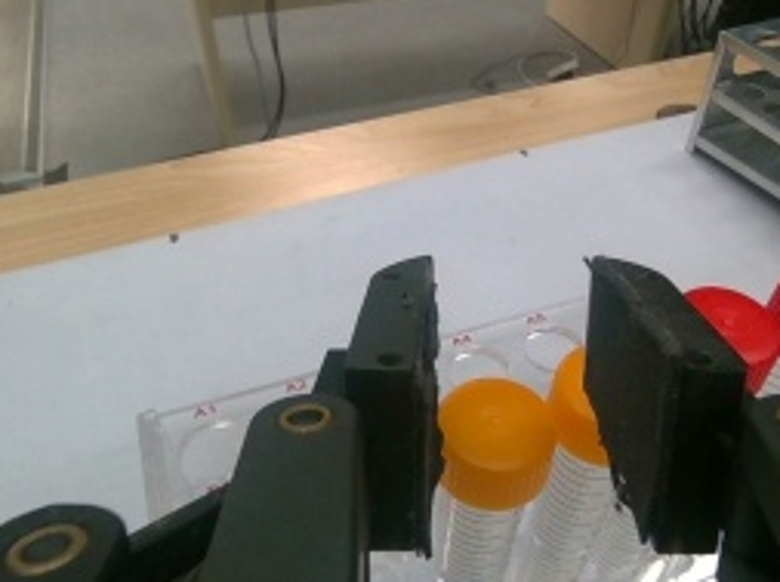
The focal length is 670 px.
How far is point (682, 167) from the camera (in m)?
0.39
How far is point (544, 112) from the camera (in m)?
0.47
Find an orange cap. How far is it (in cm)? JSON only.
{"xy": [494, 420], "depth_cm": 9.7}
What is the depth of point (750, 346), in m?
0.12
